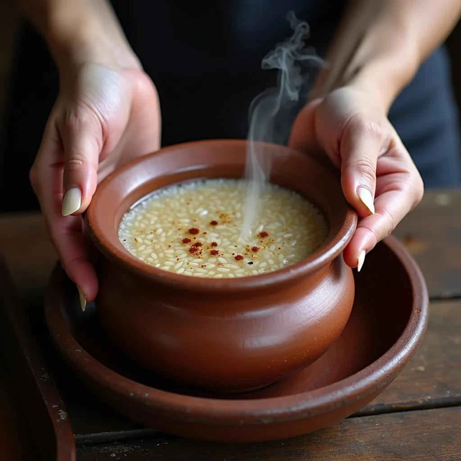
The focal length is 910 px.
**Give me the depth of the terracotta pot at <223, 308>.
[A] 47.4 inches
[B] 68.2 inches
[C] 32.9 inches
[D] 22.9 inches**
D

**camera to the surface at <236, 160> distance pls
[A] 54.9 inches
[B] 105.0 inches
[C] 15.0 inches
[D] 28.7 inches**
D

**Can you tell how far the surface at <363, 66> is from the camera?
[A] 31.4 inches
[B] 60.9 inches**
A

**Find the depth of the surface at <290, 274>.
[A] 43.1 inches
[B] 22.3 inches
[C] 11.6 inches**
B

